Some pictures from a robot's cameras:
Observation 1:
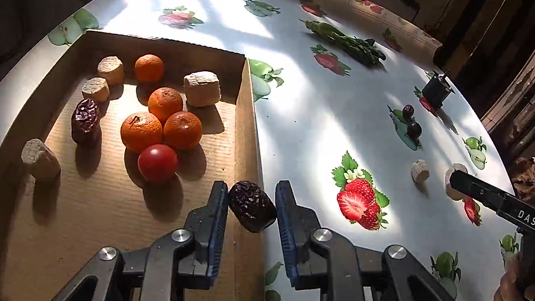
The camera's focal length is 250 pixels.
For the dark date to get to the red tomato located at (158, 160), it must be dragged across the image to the left.
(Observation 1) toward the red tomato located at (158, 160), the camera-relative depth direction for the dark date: farther
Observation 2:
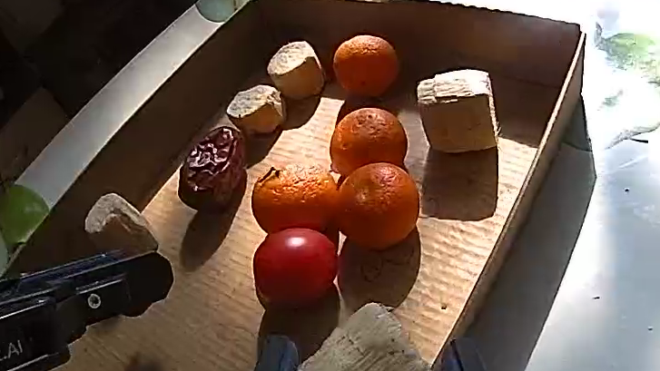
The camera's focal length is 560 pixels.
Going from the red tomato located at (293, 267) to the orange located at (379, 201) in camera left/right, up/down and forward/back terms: 3.1 centimetres to the right, 2.4 centimetres up and 0.5 centimetres forward.
